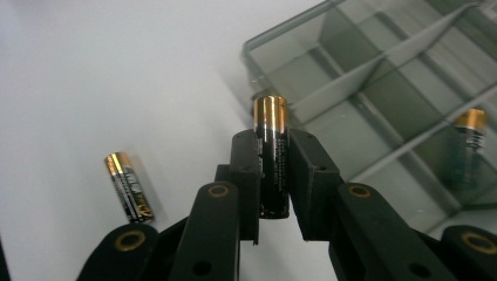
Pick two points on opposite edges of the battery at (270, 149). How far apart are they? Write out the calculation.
Physical size ≈ 4.6 cm
Endpoints: (270, 96), (270, 218)
Size in the image = 218 − 96 = 122 px
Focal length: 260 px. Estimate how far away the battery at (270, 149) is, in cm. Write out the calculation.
Distance from the camera = focal length × physical size ÷ size in the image = 260 × 4.6 ÷ 122 = 9.8 cm
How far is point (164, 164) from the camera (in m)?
0.170
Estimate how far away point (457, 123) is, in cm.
15.5
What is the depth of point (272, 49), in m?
0.164
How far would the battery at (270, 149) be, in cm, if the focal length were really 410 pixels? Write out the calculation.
Distance from the camera = focal length × physical size ÷ size in the image = 410 × 4.6 ÷ 122 = 15.5 cm
